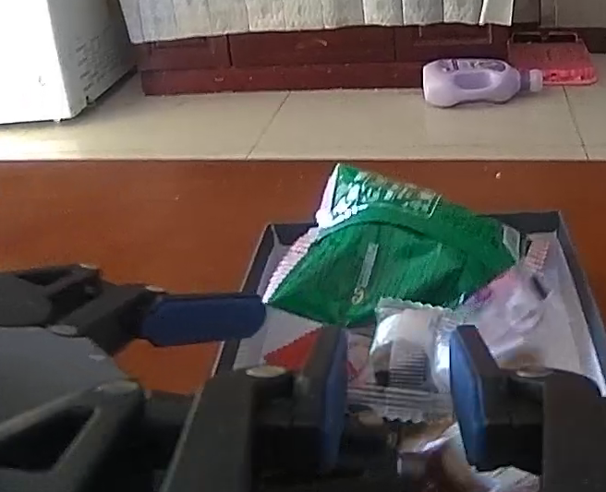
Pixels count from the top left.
How far does the camera sit from pixel (43, 232) (m)? 0.52 meters
How far does the camera sit from pixel (434, 168) (m)? 0.53 meters
How far does the camera sit from pixel (70, 52) (m)? 2.03 meters
